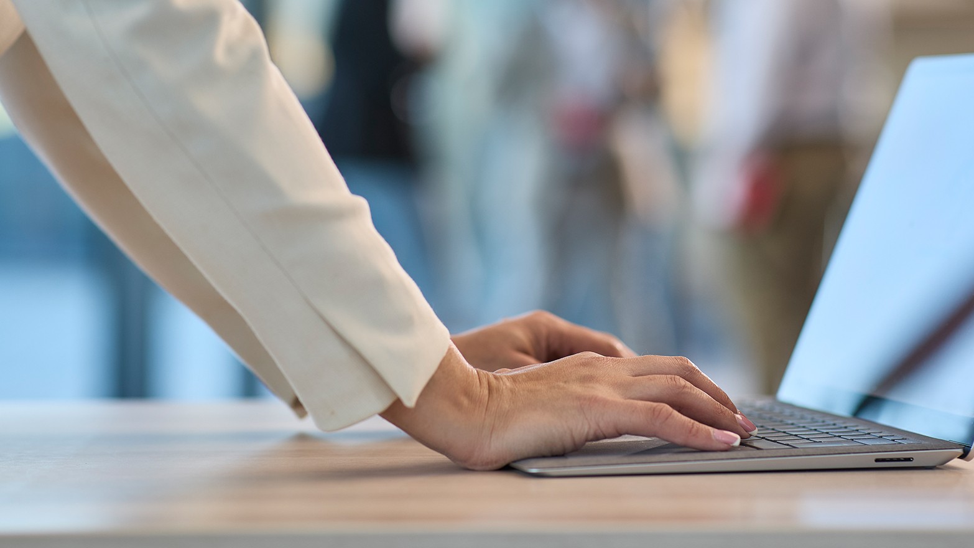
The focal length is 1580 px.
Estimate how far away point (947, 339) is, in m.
0.838
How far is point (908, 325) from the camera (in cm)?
88.0
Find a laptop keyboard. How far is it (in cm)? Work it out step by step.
Pixel: (813, 429)
Endpoints: (746, 414), (918, 441)
Apparent size = √((918 - 746)² + (441 - 414)²) = 174 px
Physical size ≈ 9.2 cm
Depth = focal length · physical size / apparent size = 1580 · 9.2 / 174 = 83.5 cm
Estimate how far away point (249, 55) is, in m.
0.750
